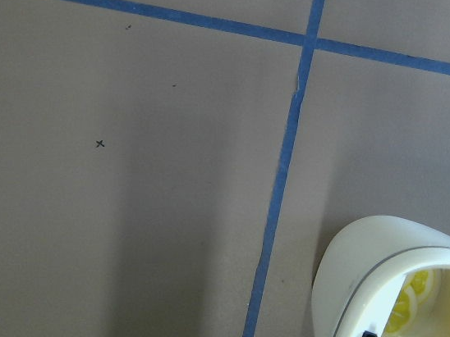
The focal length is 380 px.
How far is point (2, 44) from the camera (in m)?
0.34
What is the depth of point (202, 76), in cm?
33.5
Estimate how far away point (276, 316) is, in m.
0.35
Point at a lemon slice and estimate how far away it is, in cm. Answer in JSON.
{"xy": [401, 317], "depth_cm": 33.5}
